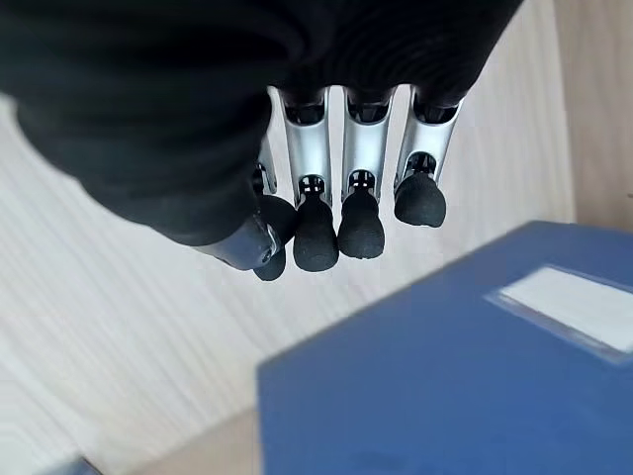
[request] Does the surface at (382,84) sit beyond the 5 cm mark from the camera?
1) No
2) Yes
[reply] 2) Yes
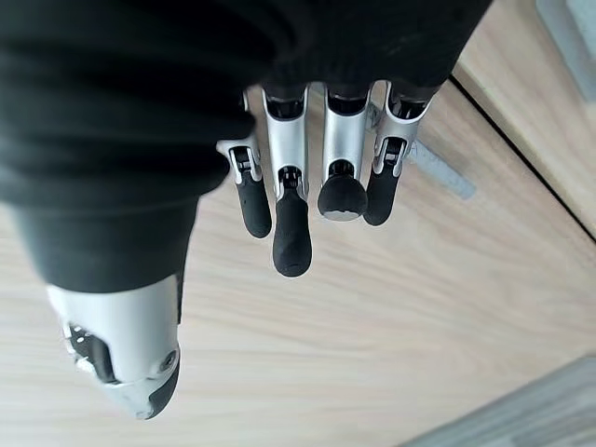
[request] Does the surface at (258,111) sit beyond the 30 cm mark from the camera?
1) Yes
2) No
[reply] 2) No
